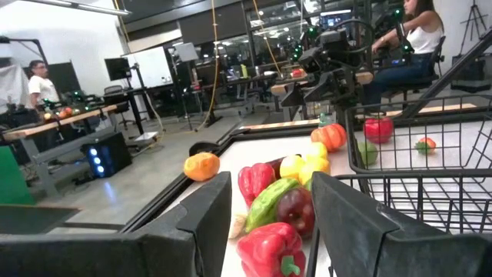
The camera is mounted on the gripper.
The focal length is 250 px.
Q: Measuring the yellow fruit @ x=293, y=162's sideways offset from the gripper along the camera's left-to-right axis, is it negative or positive?
[A] negative
[B] positive
A: [B]
Q: If you crop this photo a little at a time from the top edge, which of the yellow fruit @ x=293, y=162 or the red bell pepper @ x=270, y=253 gets cut off first?
[A] the yellow fruit
[B] the red bell pepper
A: [A]
Q: Is the gripper's horizontal pixel coordinate smaller or larger than the yellow fruit @ x=293, y=162's, when x is measured from the right edge of the camera image?
[A] smaller
[B] larger
A: [B]
